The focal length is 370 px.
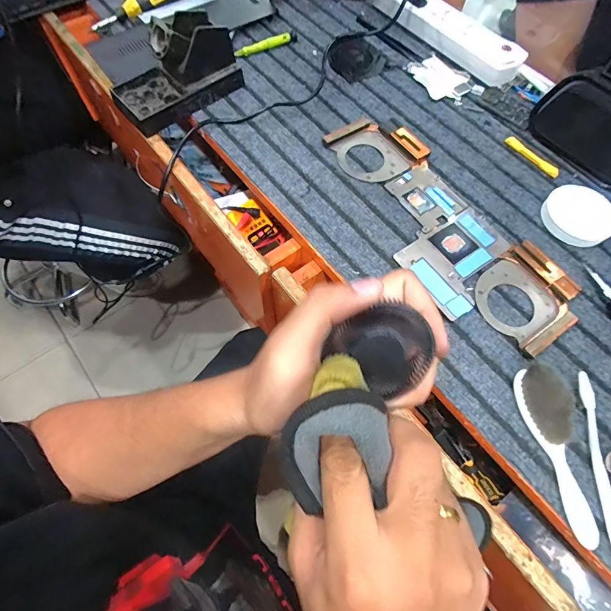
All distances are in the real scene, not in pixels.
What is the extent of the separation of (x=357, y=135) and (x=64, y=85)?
0.605 meters

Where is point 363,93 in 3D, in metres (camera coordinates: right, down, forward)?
(0.083, -0.303, 0.525)

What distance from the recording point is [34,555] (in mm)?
212

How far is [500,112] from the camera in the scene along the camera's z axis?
1.697ft

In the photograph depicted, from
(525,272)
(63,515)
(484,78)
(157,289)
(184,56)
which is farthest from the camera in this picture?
(157,289)

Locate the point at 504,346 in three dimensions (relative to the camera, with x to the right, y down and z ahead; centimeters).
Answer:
(20.3, 4.2, 37.2)

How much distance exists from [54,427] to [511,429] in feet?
1.287

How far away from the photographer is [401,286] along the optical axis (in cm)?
20.2

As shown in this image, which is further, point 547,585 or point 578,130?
point 578,130

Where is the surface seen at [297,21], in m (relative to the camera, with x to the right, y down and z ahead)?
(-0.013, -0.457, 0.590)

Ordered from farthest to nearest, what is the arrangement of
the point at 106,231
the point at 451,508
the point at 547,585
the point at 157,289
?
the point at 157,289 > the point at 106,231 > the point at 547,585 > the point at 451,508

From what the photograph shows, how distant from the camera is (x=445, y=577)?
0.152 metres

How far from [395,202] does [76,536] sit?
0.430 meters

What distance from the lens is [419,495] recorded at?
0.501 ft

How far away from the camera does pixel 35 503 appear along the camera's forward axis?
0.779 feet

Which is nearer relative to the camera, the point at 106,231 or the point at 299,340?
the point at 299,340

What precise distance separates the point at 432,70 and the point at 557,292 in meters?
0.374

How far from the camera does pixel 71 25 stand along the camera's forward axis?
2.014ft

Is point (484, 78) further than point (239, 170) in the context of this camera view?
Yes

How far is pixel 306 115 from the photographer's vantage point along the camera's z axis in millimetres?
499

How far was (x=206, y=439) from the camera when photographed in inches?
9.38

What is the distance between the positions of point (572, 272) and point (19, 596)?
0.534 m

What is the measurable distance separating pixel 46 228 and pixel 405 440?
0.758 meters
